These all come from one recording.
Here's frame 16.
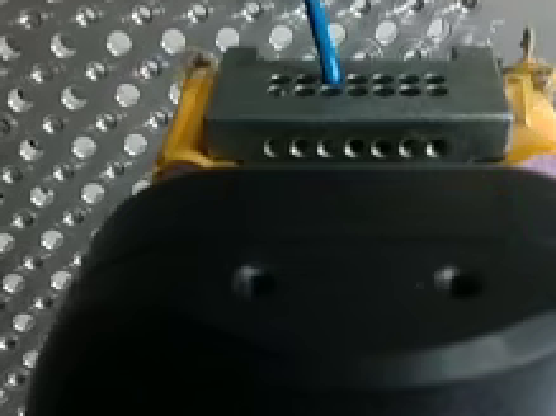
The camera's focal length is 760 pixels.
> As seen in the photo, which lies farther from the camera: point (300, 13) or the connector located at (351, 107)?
The farther one is point (300, 13).
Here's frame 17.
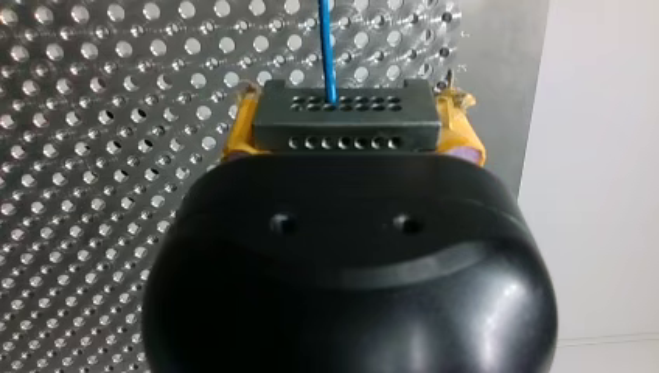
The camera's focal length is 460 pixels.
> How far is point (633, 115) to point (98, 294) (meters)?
~0.941 m
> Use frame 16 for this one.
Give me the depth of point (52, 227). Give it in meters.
Close to 0.325 m.
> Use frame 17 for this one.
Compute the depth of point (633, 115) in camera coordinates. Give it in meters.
Estimated at 0.880 m.
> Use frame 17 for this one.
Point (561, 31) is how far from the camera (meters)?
The camera is 0.737 m from point (561, 31).
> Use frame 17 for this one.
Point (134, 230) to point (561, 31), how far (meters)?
I get 0.705 m.
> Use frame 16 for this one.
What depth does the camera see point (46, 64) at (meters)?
Roughly 0.297 m from the viewpoint.
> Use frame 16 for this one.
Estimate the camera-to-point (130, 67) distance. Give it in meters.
Roughly 0.295 m from the viewpoint.
